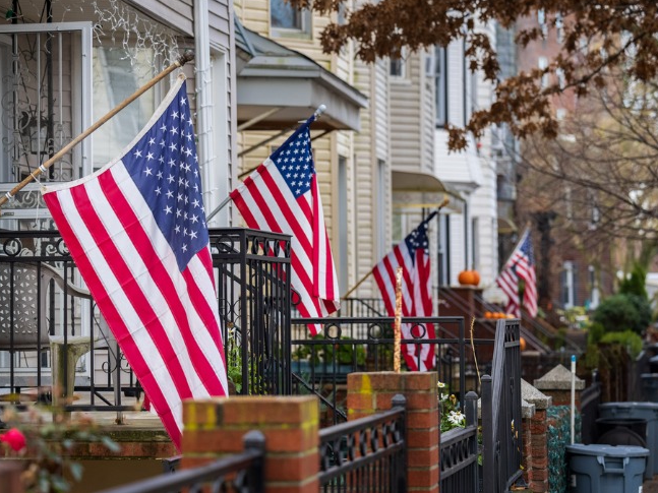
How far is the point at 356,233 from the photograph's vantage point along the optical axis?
73.8 ft

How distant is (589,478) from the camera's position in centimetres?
1218

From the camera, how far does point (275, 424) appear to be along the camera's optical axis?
161 inches

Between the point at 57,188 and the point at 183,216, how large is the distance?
0.71m

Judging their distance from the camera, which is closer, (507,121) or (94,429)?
(94,429)

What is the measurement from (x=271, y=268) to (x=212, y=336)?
219 cm

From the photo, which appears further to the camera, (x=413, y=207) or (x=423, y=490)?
(x=413, y=207)

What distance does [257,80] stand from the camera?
14.7m

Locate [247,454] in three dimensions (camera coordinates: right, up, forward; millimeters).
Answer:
(-240, -614, 3927)

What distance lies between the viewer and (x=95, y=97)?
1075 cm

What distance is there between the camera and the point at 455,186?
109 feet

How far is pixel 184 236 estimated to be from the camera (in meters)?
7.20

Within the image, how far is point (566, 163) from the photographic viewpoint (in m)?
25.3

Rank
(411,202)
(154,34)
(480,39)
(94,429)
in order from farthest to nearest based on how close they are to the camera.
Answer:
(411,202) → (480,39) → (154,34) → (94,429)

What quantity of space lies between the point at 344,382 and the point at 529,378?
5378 mm

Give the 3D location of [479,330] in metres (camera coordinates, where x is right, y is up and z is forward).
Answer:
(3.09, -1.73, 27.35)

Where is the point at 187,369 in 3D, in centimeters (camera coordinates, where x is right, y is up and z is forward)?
(-74, -64, 698)

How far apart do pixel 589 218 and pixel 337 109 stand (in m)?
9.42

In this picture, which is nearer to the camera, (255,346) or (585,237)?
(255,346)

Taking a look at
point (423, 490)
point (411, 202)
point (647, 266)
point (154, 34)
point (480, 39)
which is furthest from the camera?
point (647, 266)

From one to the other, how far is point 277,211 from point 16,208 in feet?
7.15

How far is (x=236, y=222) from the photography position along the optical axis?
13858mm

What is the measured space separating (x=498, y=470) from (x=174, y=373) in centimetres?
235
